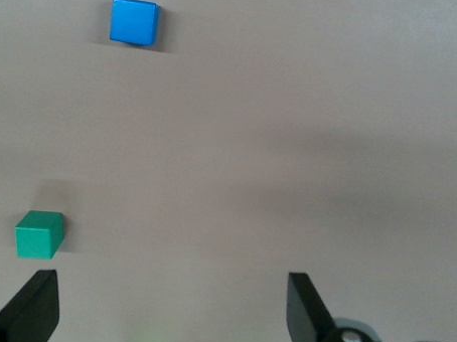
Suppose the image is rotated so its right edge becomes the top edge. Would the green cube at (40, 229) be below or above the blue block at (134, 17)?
below

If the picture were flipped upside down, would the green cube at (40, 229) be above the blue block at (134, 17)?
yes

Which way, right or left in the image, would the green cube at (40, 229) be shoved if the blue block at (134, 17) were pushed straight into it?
left

